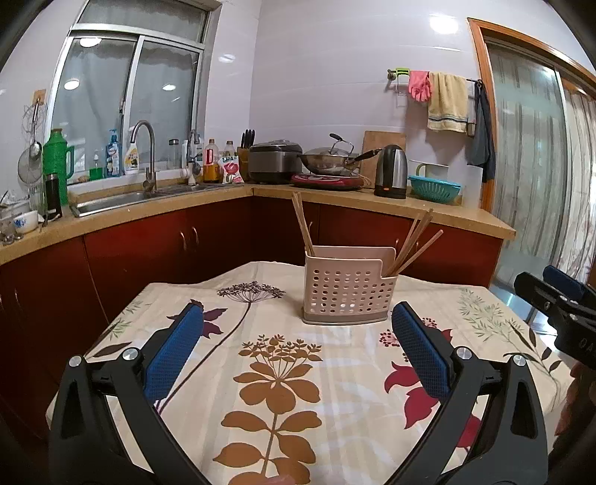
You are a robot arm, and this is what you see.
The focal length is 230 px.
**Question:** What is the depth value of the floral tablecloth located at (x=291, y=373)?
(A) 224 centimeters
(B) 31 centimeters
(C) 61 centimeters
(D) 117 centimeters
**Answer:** (B) 31 centimeters

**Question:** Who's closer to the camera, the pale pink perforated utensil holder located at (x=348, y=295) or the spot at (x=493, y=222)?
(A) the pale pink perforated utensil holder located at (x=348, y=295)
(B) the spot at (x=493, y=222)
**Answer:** (A) the pale pink perforated utensil holder located at (x=348, y=295)

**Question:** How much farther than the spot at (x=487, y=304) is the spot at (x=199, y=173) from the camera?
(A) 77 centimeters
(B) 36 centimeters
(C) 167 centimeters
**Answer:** (A) 77 centimeters

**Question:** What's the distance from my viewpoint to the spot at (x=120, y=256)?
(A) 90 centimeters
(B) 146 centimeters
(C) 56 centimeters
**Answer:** (C) 56 centimeters

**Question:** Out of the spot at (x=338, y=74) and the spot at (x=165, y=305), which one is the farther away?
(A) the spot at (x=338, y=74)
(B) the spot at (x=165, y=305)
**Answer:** (A) the spot at (x=338, y=74)

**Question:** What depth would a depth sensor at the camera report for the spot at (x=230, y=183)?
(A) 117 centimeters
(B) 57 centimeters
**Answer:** (A) 117 centimeters

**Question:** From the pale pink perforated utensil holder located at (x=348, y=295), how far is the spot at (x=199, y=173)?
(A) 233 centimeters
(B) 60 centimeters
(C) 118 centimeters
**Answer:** (C) 118 centimeters

